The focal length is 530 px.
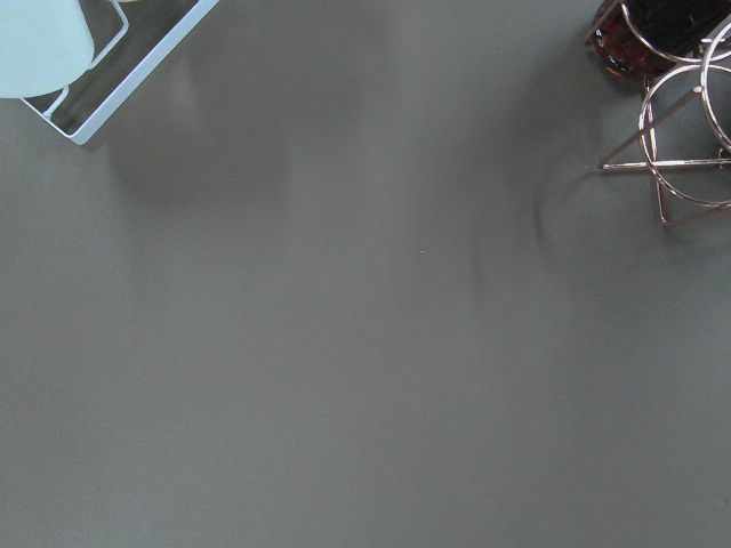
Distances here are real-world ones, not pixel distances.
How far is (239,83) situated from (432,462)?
29.3 centimetres

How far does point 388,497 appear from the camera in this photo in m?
0.348

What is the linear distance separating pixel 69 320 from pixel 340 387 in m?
0.188

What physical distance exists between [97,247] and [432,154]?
9.39 inches

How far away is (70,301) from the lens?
0.358 m

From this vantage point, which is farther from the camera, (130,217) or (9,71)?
(130,217)

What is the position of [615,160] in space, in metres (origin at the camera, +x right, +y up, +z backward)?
(0.175, 0.082, -0.373)

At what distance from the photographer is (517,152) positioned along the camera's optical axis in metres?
0.373

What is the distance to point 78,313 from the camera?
357mm

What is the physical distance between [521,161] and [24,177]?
0.345m

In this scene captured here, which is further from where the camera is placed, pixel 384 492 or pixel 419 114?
pixel 419 114

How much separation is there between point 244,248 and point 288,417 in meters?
0.117

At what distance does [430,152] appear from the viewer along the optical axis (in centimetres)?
37.2

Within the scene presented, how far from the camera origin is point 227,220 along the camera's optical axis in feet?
1.198

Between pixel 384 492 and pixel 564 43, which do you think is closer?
pixel 384 492

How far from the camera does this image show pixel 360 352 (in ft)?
1.172

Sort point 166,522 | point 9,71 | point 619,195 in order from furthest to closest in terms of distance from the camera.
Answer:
point 619,195 > point 166,522 > point 9,71

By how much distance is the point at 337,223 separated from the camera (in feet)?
1.200

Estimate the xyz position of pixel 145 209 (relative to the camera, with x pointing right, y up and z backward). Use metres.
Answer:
(-0.151, 0.047, -0.365)

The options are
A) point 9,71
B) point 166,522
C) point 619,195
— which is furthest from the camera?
point 619,195

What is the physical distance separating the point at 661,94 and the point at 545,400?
23.2cm

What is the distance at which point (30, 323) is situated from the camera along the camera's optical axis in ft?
1.169

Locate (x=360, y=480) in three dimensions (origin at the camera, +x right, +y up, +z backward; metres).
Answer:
(-0.004, -0.133, -0.349)
